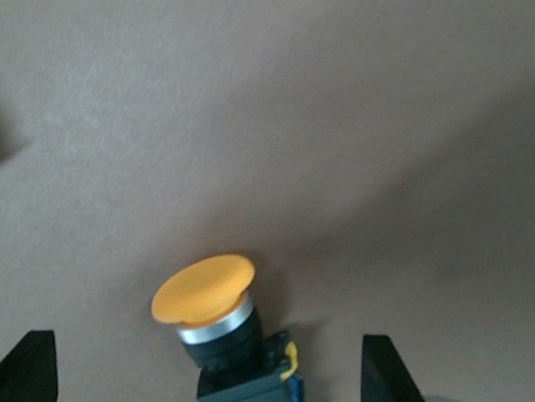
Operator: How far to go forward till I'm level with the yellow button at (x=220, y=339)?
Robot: 1.7 centimetres forward.
